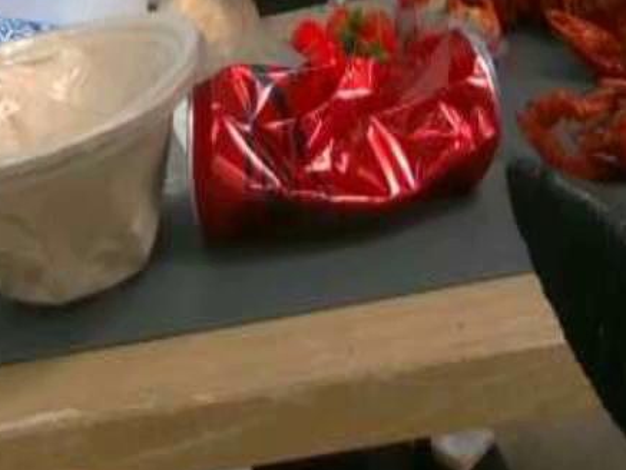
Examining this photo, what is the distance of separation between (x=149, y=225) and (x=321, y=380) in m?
0.093

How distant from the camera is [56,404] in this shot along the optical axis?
222 mm

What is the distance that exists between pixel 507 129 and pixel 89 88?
21.7 cm

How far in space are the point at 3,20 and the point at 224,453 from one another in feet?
0.899

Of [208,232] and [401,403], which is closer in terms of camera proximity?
[401,403]

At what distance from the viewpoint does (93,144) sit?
0.679 feet

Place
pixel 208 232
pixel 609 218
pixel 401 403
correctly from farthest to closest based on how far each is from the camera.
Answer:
pixel 208 232 → pixel 401 403 → pixel 609 218

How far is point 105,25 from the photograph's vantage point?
0.370 m

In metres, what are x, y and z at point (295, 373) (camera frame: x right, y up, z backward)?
(-0.006, -0.033, -0.230)

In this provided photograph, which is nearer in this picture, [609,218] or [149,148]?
[609,218]

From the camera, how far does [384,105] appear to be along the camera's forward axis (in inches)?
12.51

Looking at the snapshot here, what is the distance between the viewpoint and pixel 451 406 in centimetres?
23.4

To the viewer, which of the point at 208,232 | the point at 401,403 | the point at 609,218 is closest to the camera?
the point at 609,218

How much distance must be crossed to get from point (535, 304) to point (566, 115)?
98 millimetres

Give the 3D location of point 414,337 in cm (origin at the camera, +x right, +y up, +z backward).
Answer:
(3.2, -2.5, -24.1)

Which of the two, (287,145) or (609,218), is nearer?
(609,218)

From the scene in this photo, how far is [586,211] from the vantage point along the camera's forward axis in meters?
0.112

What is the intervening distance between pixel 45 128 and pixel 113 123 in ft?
0.517

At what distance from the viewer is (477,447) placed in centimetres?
125.6

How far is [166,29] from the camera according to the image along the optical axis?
322mm

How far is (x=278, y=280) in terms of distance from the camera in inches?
10.85

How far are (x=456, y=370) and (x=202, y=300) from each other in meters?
0.093

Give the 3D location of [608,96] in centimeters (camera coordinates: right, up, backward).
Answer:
(12.1, 4.4, -31.8)
